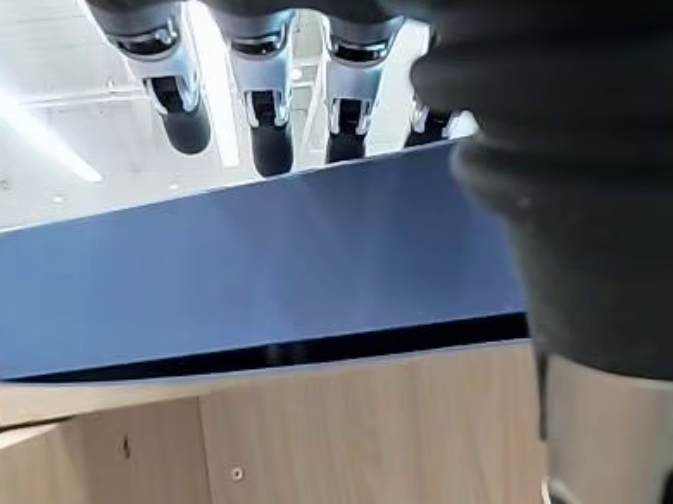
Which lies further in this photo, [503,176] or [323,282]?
[323,282]

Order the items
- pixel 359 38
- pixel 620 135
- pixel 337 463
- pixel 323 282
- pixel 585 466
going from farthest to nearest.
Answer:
pixel 337 463 → pixel 323 282 → pixel 359 38 → pixel 585 466 → pixel 620 135

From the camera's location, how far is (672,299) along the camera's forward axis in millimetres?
64

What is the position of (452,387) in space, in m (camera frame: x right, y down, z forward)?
(0.119, 0.140, 0.550)

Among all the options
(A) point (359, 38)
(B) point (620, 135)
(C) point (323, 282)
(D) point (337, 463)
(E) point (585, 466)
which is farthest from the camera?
(D) point (337, 463)

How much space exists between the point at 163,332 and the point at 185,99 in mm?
66

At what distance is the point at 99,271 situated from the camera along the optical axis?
0.520 feet

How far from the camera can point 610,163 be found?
0.196 ft

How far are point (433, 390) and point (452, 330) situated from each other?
39.7cm

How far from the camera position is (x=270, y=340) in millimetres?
152

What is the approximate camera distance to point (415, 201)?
0.481 ft

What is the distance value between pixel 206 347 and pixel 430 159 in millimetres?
82

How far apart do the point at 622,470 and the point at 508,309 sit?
67 mm

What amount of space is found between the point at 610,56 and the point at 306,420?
0.509 metres

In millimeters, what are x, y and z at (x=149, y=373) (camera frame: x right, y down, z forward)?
(-58, 38, 161)

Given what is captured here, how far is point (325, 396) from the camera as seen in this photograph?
1.741 ft

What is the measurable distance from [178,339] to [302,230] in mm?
49

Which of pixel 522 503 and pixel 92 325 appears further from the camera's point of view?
pixel 522 503

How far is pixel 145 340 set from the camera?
156mm

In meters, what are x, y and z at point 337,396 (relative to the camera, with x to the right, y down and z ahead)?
(0.001, 0.146, 0.532)

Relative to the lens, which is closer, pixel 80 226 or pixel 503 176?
pixel 503 176

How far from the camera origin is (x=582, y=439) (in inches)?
3.18

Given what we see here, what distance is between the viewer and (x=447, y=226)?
14.5 cm
